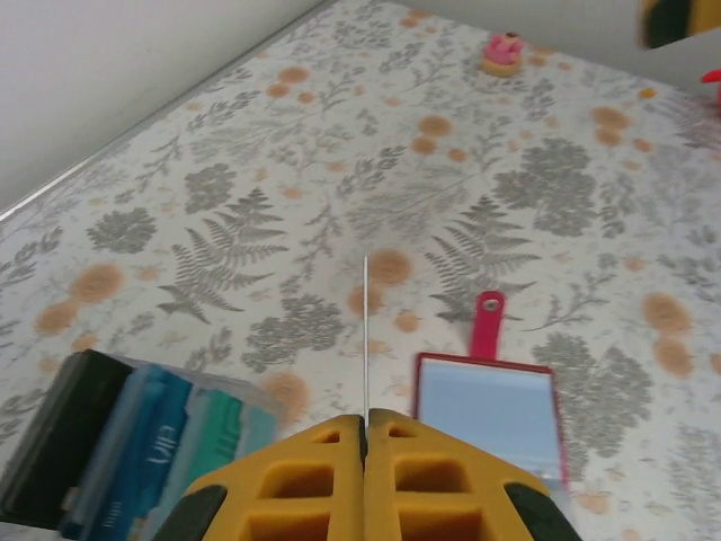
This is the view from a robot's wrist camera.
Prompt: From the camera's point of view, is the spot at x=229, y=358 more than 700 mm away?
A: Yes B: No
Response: B: No

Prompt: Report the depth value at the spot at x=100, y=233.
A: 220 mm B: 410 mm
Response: B: 410 mm

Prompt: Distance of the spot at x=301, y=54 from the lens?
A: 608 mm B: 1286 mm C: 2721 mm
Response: A: 608 mm

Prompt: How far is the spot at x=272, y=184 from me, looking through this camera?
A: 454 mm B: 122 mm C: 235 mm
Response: A: 454 mm

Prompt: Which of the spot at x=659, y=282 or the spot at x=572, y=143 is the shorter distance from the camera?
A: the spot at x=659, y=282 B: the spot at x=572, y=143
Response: A: the spot at x=659, y=282

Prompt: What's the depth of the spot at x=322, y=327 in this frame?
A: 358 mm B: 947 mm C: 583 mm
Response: A: 358 mm

